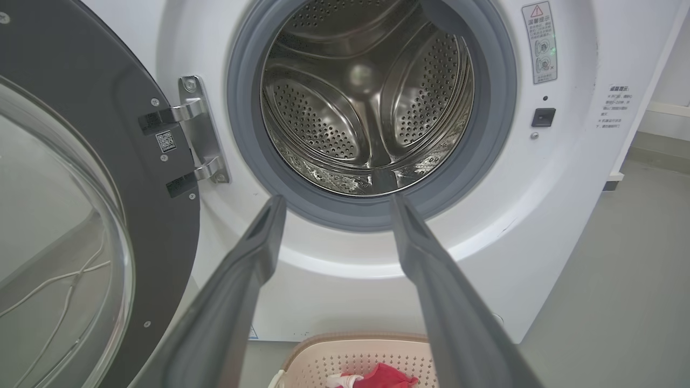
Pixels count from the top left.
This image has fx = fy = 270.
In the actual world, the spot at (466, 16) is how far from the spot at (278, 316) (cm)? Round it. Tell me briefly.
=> Best guess: 55 centimetres.
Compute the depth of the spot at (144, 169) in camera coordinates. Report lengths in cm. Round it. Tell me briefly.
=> 27 centimetres, roughly.
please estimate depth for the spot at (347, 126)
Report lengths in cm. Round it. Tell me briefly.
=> The depth is 74 centimetres.
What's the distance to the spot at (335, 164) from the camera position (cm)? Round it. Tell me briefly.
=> Somewhere near 79 centimetres.
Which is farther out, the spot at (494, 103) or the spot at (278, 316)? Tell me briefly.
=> The spot at (278, 316) sits farther back.
